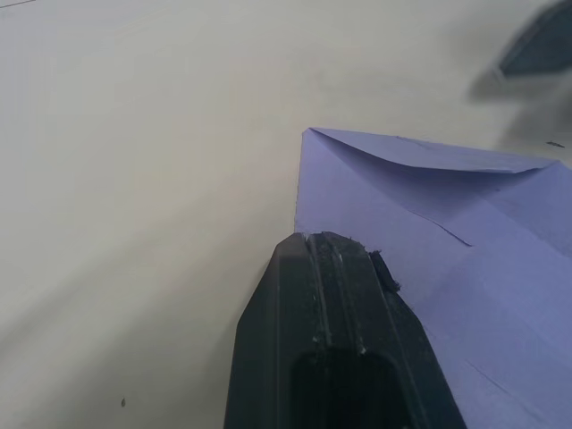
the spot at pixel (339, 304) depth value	0.062 metres.
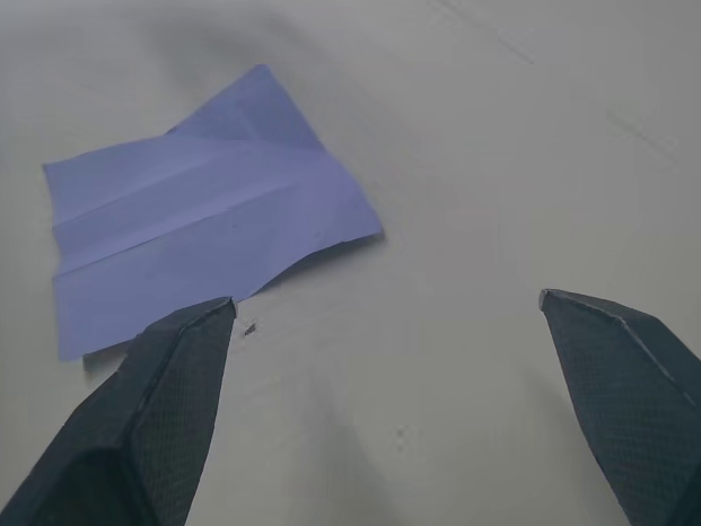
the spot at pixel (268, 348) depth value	0.168 metres.
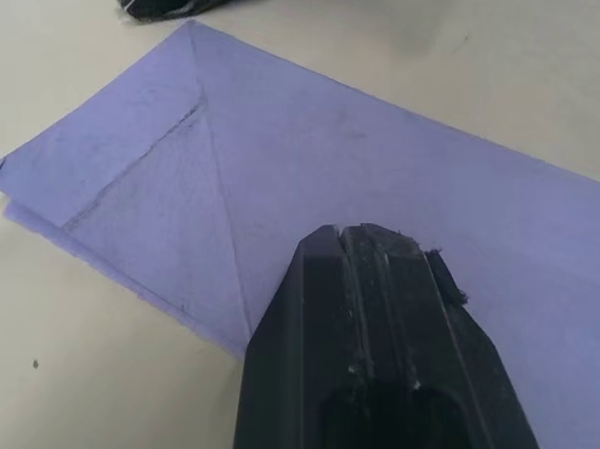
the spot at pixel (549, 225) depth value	0.101 metres.
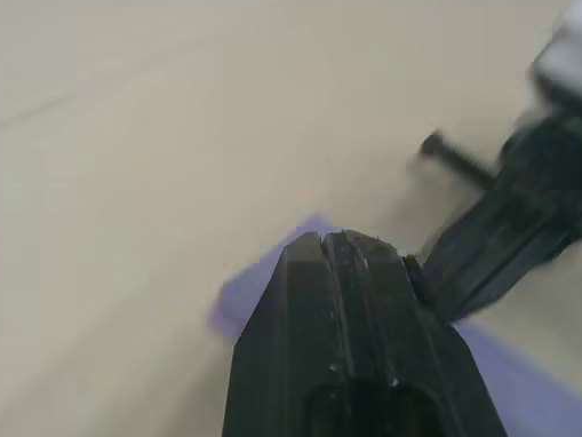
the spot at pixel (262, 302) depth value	0.074 metres.
